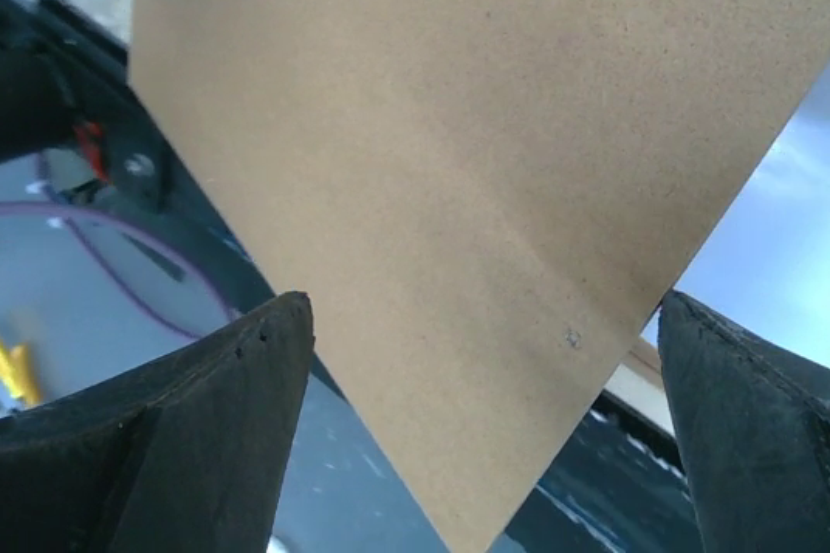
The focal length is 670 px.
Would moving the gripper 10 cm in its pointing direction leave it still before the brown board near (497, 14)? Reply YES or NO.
NO
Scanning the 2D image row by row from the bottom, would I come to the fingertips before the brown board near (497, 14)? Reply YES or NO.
YES
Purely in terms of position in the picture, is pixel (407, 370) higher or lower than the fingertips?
lower
